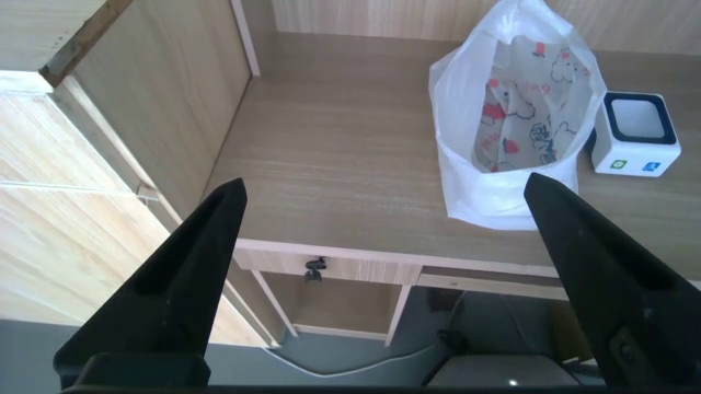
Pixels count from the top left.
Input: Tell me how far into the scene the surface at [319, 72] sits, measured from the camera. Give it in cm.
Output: 66.2
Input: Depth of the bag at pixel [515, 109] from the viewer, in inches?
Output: 23.2
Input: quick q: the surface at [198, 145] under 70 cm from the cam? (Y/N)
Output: Y
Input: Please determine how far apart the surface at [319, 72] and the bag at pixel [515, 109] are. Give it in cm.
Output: 34.3
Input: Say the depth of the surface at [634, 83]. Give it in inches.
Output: 25.5
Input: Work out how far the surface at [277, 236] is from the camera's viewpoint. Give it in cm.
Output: 47.3
